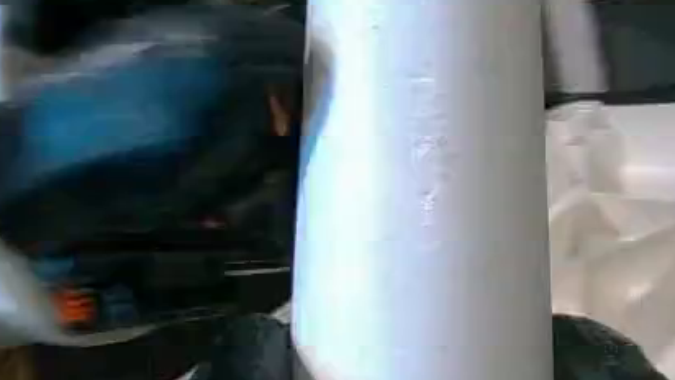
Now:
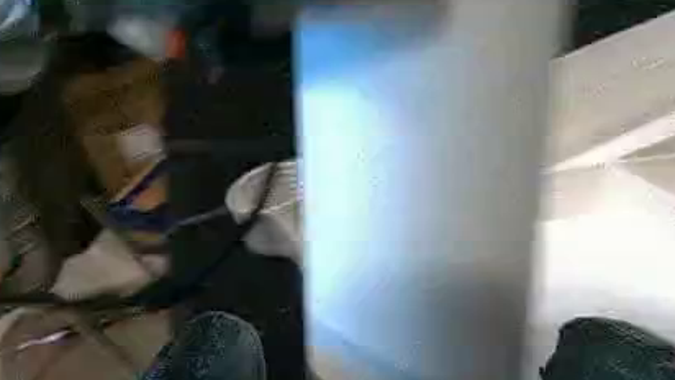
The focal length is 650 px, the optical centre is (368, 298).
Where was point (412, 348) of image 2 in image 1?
moved
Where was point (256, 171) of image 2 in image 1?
out of view
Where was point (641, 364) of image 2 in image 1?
on the gripper
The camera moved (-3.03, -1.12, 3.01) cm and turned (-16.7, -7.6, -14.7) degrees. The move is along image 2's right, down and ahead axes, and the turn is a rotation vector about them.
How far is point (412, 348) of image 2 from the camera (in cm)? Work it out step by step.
Same point in image 1: it moved, so can't triangulate
Estimated depth ≈ 8.8 cm
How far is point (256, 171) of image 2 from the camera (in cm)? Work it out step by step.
Same point in image 1: out of view, so can't triangulate
Estimated depth ≈ 45.1 cm
